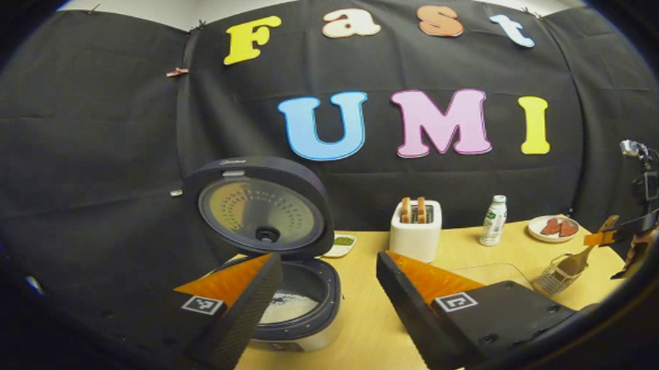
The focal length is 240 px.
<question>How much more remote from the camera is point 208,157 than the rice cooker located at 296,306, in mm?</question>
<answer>About 560 mm.</answer>
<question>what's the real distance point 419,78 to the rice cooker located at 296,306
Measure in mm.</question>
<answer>Approximately 891 mm.</answer>
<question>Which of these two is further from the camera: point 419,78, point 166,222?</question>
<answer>Point 166,222 is more distant.</answer>
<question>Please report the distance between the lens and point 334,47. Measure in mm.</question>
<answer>It's about 772 mm away.</answer>
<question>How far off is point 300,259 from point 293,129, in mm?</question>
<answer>My estimate is 606 mm.</answer>
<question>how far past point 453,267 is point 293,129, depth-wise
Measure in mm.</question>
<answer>Roughly 310 mm.</answer>
